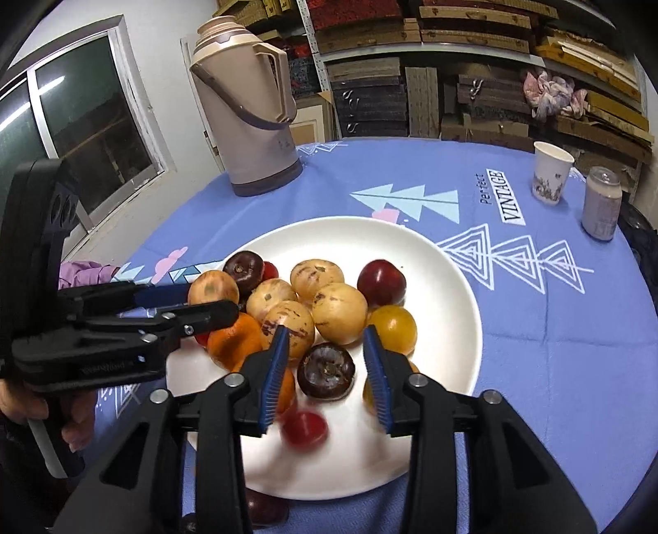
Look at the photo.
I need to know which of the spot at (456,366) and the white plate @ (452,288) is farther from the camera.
Looks like the white plate @ (452,288).
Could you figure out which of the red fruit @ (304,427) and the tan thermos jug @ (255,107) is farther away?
That would be the tan thermos jug.
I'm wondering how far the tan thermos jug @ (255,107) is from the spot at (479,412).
Looks like 48.0 centimetres.
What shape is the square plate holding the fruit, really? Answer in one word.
Round
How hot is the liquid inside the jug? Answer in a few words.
Can't tell from the photo
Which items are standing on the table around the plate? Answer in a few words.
A jug, a paper cup and a can
